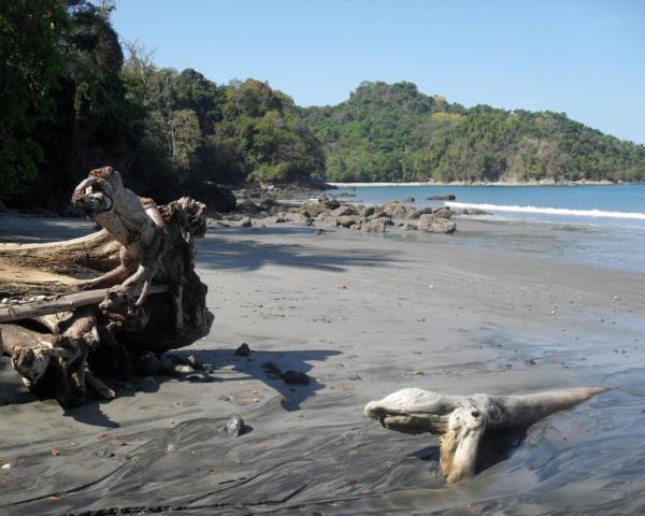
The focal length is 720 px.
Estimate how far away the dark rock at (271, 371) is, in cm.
650.8
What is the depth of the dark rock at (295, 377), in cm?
621.9
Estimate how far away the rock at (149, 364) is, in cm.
608.6
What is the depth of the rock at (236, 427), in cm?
505.1
